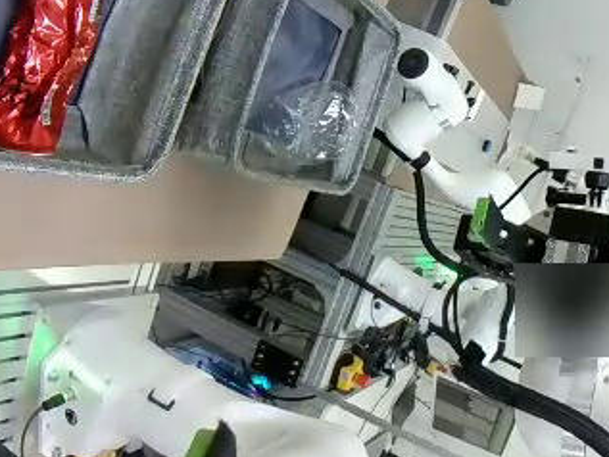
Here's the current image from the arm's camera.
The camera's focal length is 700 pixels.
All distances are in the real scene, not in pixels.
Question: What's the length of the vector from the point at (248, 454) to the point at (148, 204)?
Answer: About 288 mm.

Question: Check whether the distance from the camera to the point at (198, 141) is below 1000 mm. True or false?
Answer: True.

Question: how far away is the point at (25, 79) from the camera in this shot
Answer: About 433 mm.

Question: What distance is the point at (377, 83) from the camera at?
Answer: About 851 mm.

